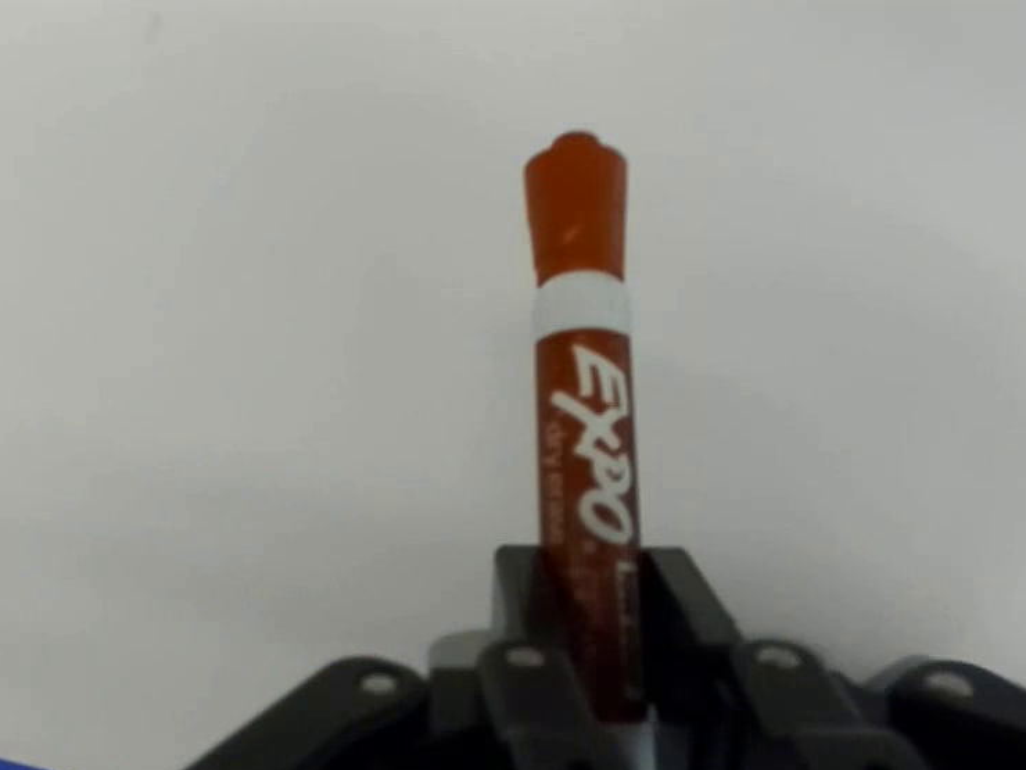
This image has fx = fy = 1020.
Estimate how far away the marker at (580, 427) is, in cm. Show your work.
True size ≈ 1.5 cm
Opposite edges: (539, 429), (633, 426)
Apparent size = √((633 - 539)² + (429 - 426)²) = 94 px
Depth = focal length × true size / apparent size = 1020 × 1.5 / 94 = 16.3 cm
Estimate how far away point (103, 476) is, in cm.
30.9
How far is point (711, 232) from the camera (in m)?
0.299
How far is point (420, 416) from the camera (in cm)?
31.0
